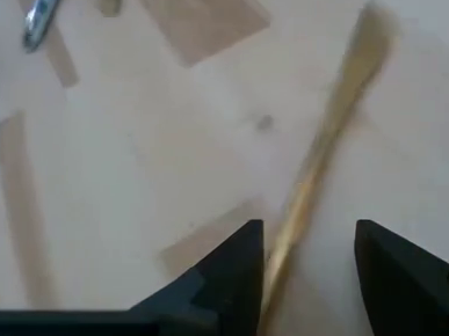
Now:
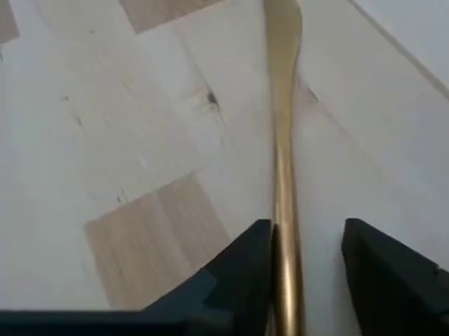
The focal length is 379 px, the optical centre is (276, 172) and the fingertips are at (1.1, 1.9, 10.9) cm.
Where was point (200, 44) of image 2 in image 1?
[248, 73]
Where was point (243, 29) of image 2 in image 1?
[286, 56]
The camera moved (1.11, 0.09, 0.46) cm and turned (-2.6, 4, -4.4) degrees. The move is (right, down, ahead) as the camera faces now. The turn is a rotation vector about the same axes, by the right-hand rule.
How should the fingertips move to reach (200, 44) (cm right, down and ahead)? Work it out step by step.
In image 1: (248, 73)
Lens distortion: small
Corrected for the turn = (248, 73) rotated by (2.6, -4, 4.4) degrees = (229, 51)
Parallax in x = 229 − 200 = 29 px
Pixels from centre = 229 − 276 = -47 px
Depth = (focal length × move right − pixels from centre × move ahead) / parallax = (379 × 1.11 − (-47) × 0.46) / 29 = (420.69 − (-21.62)) / 29 = 442.31 / 29 = 15.3 cm
Right of the camera = (x − centre x) × depth / focal length = (200 − 276) × 15.3 / 379 = -3.1 cm
Down from the camera = (y − centre y) × depth / focal length = (44 − 172) × 15.3 / 379 = -5.2 cm
From the fingertips = (right, down, depth) − fingertips = (-3.1, -5.2, 15.3) − (1.1, 1.9, 10.9) = (-4.2, -7.1, 4.4) cm
Would closing now pinch that exact spot? no
